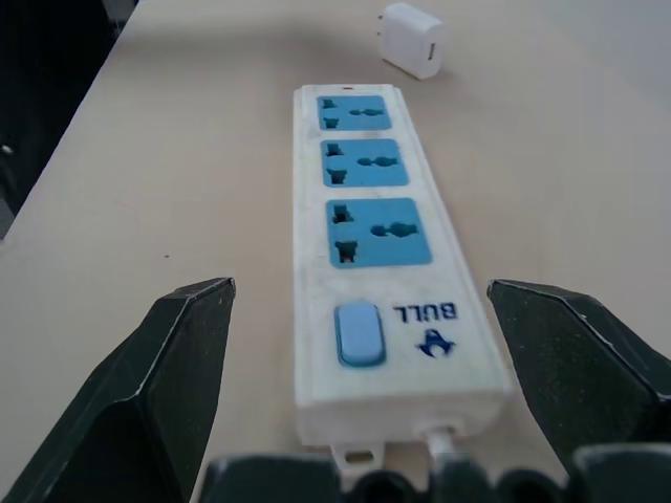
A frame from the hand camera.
> Need depth of the point at [389, 156] from the camera. Use m. Number only.
0.18
> Camera-wise, the point at [146, 476] or the point at [361, 180], which is closer?
point at [146, 476]
> At what distance from the camera does the point at [343, 266] appear (m)? Number only.
0.13
